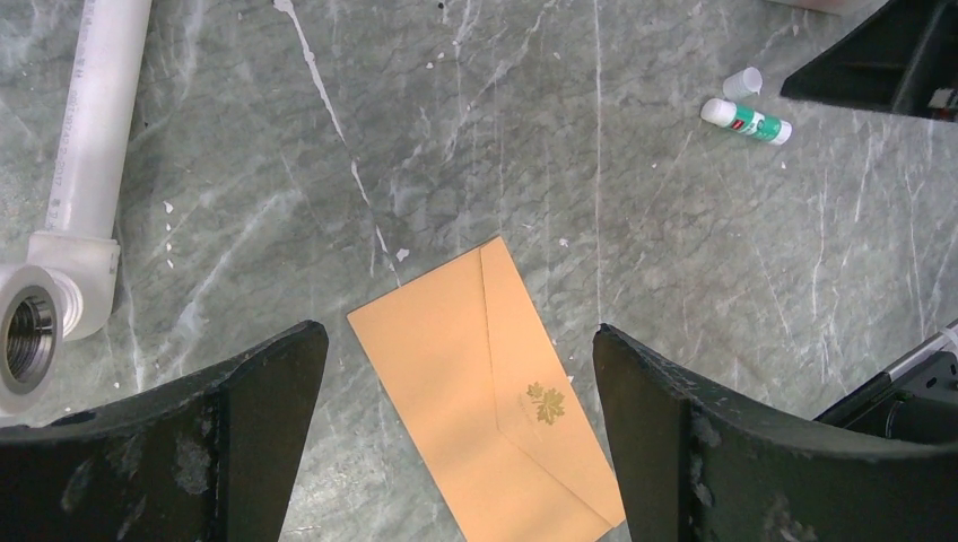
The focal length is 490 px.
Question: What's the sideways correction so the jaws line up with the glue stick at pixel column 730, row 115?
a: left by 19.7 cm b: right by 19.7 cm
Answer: b: right by 19.7 cm

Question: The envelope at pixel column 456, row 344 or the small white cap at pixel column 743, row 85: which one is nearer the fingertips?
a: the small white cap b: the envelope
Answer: b: the envelope

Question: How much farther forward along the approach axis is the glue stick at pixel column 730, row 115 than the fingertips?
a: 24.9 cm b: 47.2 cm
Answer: a: 24.9 cm

